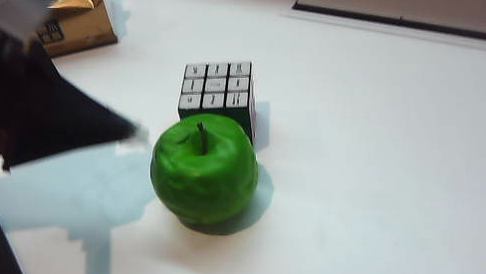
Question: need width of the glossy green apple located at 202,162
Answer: Around 7.5 centimeters.

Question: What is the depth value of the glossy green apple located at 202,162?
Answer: Around 30.8 centimeters.

